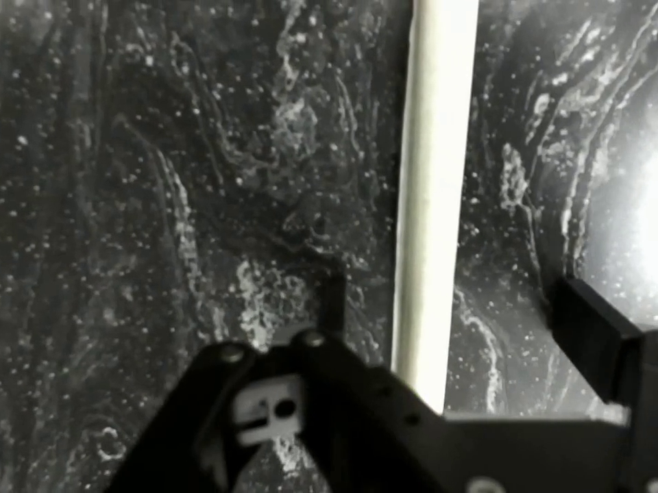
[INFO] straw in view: Yes
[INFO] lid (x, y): No lid in view
